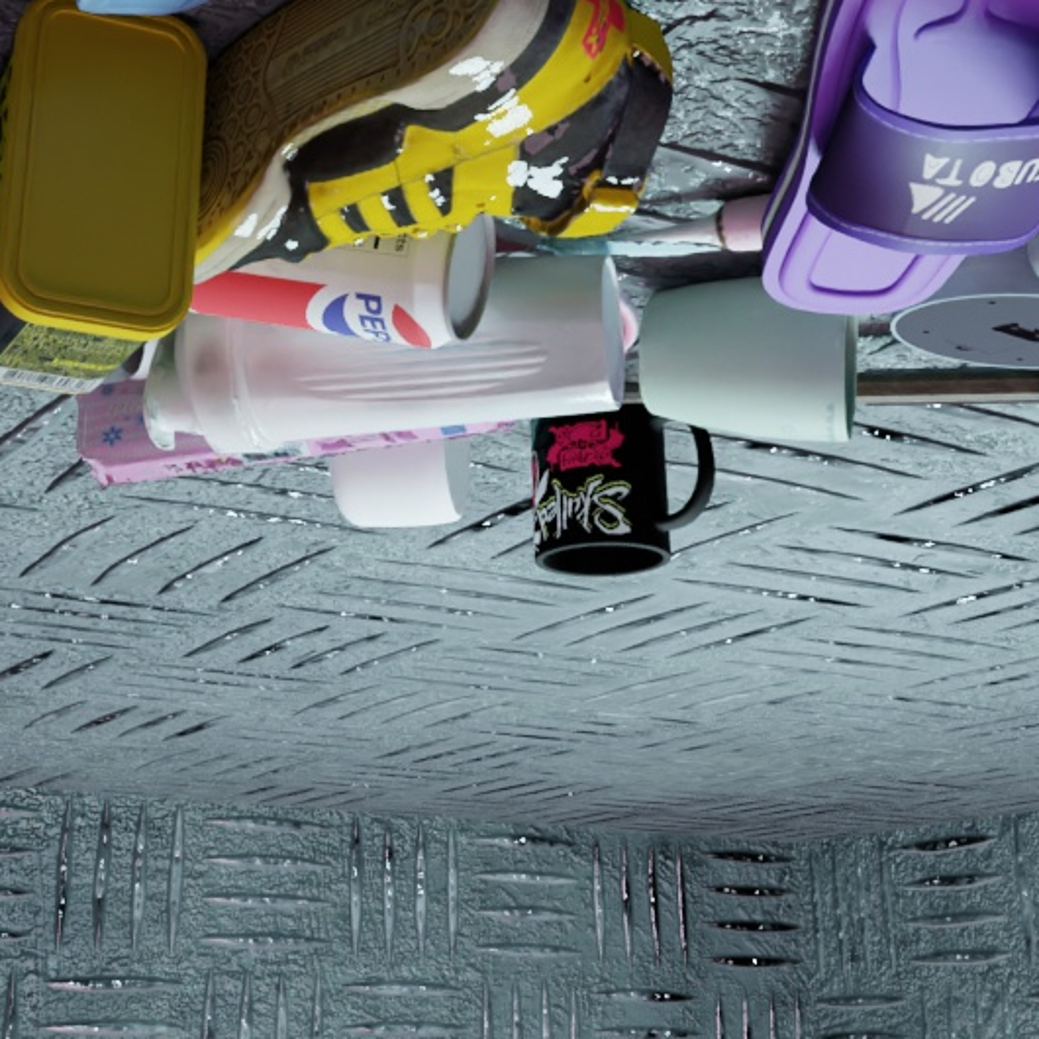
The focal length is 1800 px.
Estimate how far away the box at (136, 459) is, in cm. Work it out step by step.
Edge pixels: (93, 479), (508, 423)
Physical size across the view ≈ 22.0 cm
Size in the image = √((508 - 93)² + (479 - 423)²) = 419 px
Distance = focal length × physical size / size in the image = 1800 × 22.0 / 419 = 94.5 cm
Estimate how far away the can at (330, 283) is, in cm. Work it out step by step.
Edge pixels: (191, 309), (495, 250)
Physical size across the view ≈ 13.4 cm
Size in the image = √((495 - 191)² + (309 - 250)²) = 310 px
Distance = focal length × physical size / size in the image = 1800 × 13.4 / 310 = 77.8 cm
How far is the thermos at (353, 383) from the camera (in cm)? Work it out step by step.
Edge pixels: (146, 386), (625, 326)
Physical size across the view ≈ 22.8 cm
Size in the image = √((625 - 146)² + (386 - 326)²) = 483 px
Distance = focal length × physical size / size in the image = 1800 × 22.8 / 483 = 85.0 cm
